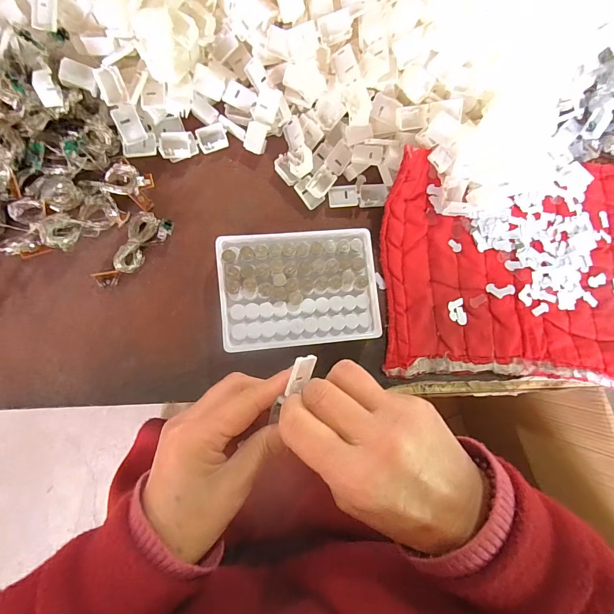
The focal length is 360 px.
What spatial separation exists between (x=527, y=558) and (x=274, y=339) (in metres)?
0.207

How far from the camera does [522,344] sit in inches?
13.56

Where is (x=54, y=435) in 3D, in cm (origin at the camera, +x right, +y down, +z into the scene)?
(-66.5, 33.8, 95.1)

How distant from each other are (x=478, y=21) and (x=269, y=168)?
0.206m

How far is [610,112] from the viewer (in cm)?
37.3

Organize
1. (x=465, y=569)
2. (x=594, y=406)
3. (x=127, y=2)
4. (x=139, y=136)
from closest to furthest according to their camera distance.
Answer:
(x=465, y=569) < (x=127, y=2) < (x=139, y=136) < (x=594, y=406)

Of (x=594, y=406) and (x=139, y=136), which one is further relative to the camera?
(x=594, y=406)

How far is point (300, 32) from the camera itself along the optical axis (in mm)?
298

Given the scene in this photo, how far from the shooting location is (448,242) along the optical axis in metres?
0.349

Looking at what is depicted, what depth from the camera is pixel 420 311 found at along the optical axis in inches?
13.24

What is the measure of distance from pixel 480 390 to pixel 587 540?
0.152m

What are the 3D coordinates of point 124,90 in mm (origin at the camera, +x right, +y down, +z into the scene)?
(-150, -178, 298)

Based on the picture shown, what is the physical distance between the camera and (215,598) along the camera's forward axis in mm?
222

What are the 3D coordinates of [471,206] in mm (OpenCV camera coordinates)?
(155, -94, 339)

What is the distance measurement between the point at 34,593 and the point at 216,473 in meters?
0.106

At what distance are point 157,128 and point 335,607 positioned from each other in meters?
0.383

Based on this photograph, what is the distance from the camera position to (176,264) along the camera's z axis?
322mm

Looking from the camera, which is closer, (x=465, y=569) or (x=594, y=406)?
(x=465, y=569)

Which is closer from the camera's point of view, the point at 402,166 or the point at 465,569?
the point at 465,569

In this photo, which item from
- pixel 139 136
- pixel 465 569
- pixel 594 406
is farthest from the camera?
pixel 594 406

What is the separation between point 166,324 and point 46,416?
2.932 ft

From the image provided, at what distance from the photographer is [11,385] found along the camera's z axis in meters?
0.296

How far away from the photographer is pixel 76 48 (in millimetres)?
286
